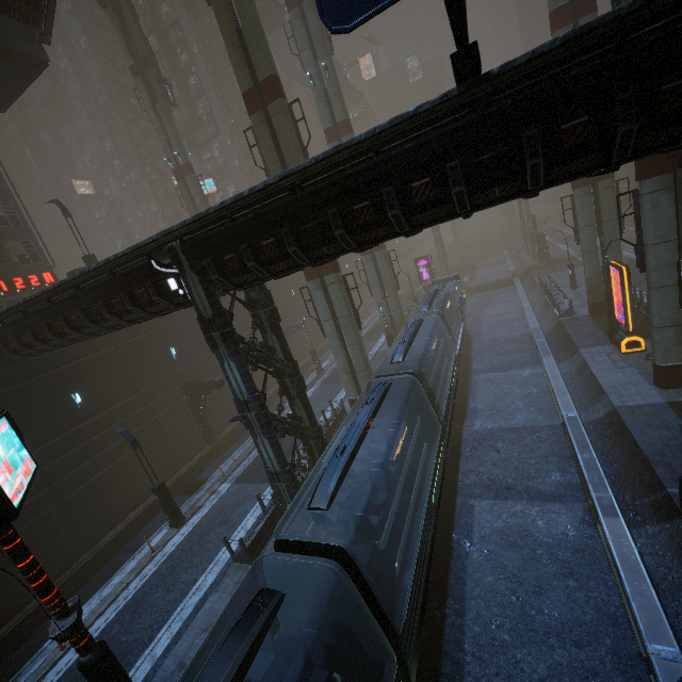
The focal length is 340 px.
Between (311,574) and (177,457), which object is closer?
(311,574)

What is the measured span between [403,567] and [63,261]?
8977 cm

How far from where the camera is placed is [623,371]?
1756 centimetres

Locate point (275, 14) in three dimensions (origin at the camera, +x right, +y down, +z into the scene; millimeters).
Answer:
(-8630, -43012, 44906)

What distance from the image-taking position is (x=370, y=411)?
36.6ft

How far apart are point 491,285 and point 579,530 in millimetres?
41484

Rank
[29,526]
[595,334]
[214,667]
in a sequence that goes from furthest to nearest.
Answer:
[595,334] > [29,526] > [214,667]

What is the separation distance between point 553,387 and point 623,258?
27799 millimetres

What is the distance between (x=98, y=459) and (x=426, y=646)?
18.2 meters

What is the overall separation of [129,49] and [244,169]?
22.2 meters

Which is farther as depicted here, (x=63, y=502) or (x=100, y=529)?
(x=100, y=529)

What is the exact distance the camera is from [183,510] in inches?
720

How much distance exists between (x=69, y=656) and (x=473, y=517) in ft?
50.9

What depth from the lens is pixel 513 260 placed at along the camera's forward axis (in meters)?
59.5

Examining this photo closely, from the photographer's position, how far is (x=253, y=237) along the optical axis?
9.00 metres

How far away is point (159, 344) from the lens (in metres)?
23.3

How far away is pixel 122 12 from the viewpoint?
2908 cm

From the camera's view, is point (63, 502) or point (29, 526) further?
point (63, 502)

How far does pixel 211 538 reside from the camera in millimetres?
15539

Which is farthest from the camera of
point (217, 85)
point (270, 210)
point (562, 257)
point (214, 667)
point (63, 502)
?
point (217, 85)

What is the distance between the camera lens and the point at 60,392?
17844 mm

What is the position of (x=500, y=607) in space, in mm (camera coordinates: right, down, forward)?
(4796, 8036, 10266)

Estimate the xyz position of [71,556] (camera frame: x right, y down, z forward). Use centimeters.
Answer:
(-1348, 1081, 1708)
